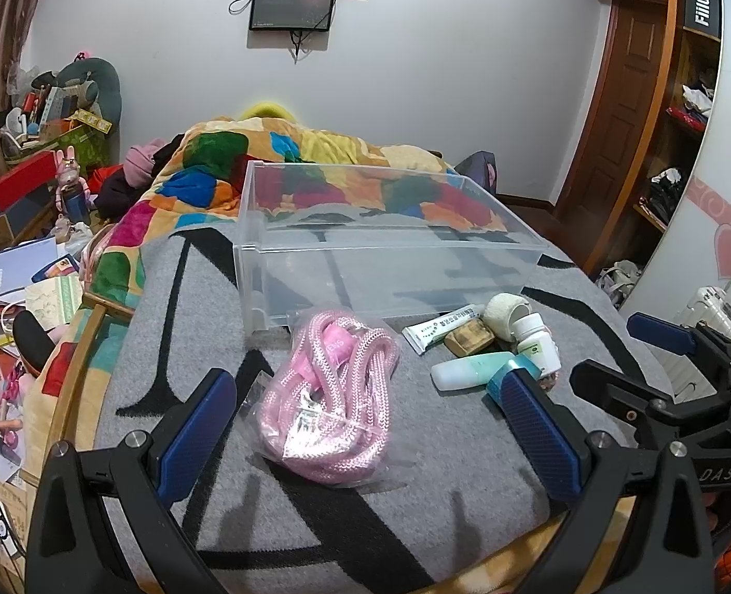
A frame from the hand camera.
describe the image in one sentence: A gripper with blue pads is over a grey and black blanket holding a bagged pink rope, a clear plastic bin and some small toiletry-like items, in a cluttered bedroom.
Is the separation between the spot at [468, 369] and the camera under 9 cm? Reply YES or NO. NO
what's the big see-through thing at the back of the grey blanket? a clear plastic bin
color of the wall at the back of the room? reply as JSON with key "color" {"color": "white"}
